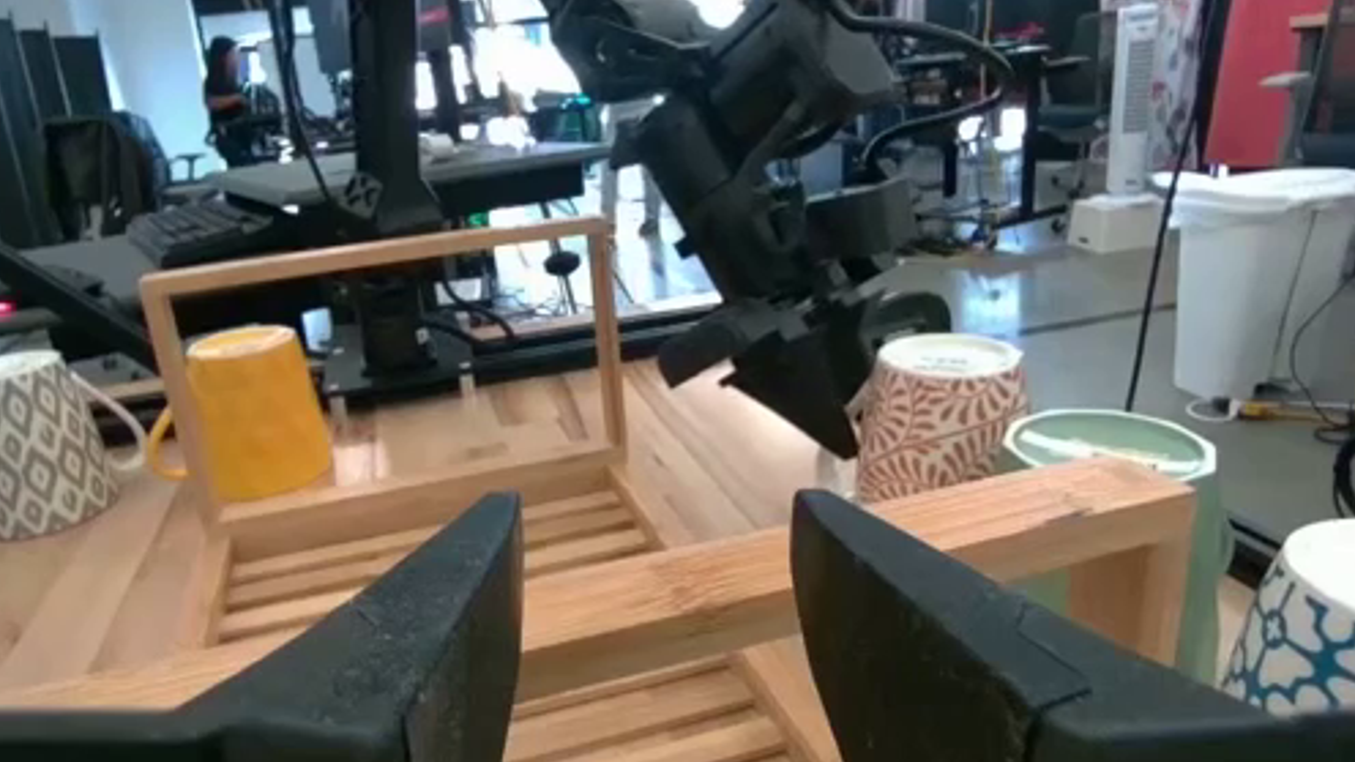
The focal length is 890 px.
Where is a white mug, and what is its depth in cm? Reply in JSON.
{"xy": [39, 471], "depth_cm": 56.0}
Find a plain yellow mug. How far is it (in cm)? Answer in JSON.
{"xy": [266, 430], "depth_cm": 58.5}
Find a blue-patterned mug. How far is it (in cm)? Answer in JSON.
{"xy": [1350, 635], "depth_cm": 21.4}
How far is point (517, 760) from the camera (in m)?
0.327
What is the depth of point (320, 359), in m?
0.835
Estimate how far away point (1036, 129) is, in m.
4.576
